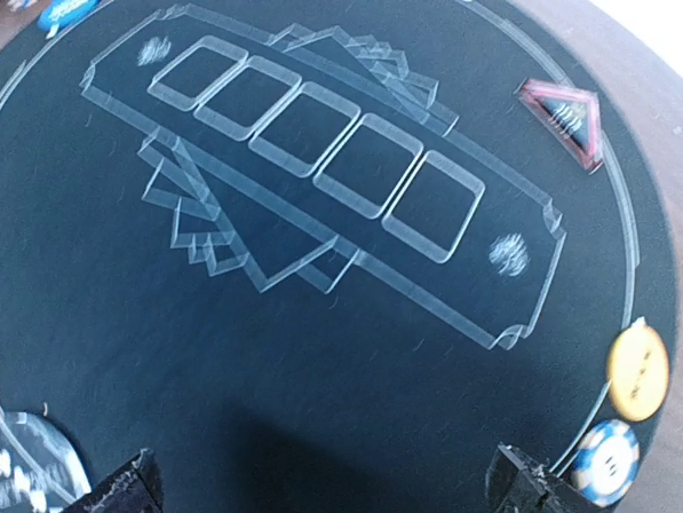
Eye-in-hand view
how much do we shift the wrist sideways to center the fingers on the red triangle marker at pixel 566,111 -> Right by 15.0cm
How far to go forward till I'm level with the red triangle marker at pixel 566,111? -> 15.7cm
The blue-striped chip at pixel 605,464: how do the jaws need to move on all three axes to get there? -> Right by 12.8cm / down by 4.6cm / forward by 2.2cm
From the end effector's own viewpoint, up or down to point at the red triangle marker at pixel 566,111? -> Up
